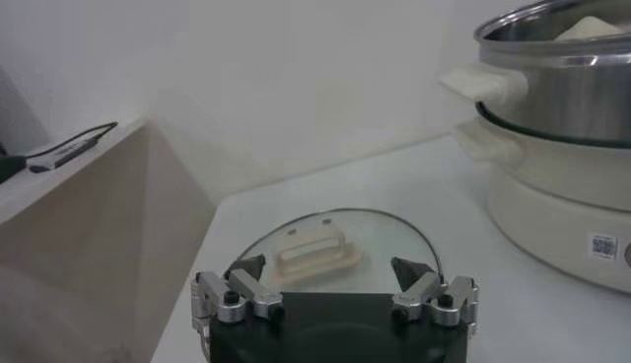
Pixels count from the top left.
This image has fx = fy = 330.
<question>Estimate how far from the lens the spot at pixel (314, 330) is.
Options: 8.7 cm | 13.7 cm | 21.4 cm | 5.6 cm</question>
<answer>13.7 cm</answer>
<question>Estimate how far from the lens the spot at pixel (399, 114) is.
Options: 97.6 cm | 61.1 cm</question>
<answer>61.1 cm</answer>
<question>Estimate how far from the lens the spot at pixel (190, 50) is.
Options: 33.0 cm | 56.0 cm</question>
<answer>56.0 cm</answer>
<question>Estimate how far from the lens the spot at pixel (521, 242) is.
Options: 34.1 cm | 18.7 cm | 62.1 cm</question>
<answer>34.1 cm</answer>
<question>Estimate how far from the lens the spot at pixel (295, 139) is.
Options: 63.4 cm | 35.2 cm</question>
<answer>63.4 cm</answer>
